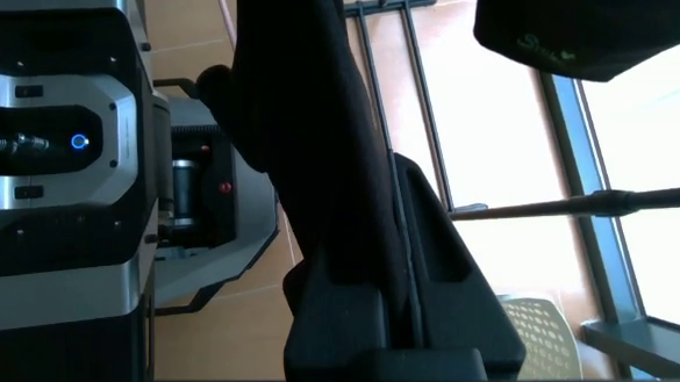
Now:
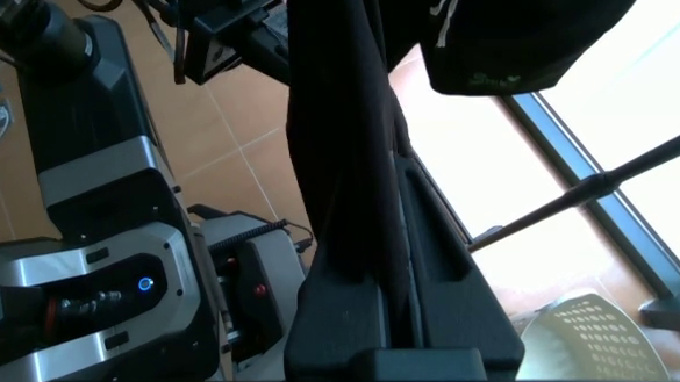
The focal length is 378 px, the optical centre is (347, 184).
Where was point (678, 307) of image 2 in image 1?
[618, 334]
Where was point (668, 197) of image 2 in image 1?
[659, 234]
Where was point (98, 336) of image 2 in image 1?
[8, 180]
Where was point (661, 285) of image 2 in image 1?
[612, 310]
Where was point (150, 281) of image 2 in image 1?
[85, 140]
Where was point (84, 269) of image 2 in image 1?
[8, 102]
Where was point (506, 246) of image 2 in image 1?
[485, 228]
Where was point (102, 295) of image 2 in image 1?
[22, 138]
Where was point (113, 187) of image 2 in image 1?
[66, 17]
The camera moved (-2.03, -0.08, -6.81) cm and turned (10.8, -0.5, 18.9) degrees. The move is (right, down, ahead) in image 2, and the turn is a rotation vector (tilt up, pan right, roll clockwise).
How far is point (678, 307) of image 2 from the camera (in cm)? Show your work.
Match in image 1: (618, 334)
Lens distortion: too large to triangulate
Depth by eye ≈ 108.6 cm
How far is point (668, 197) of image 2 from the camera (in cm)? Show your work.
Match in image 1: (659, 234)
Lens distortion: too large to triangulate
Depth by eye ≈ 119.6 cm
